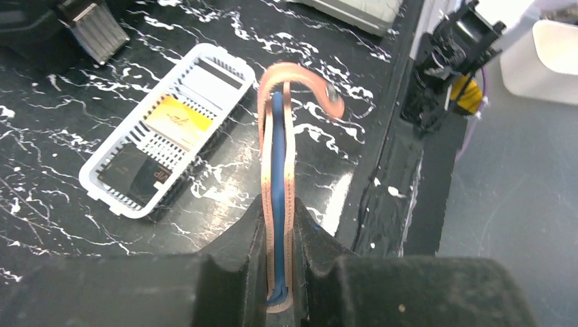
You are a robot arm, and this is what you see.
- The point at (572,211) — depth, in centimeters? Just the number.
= 47.7
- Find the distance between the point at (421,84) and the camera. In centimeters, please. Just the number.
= 50.3
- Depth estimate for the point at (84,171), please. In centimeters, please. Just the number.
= 37.3
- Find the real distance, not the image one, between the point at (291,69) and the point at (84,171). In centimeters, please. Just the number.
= 36.1
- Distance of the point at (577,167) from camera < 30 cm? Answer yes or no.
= No.
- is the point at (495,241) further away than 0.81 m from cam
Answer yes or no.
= No.
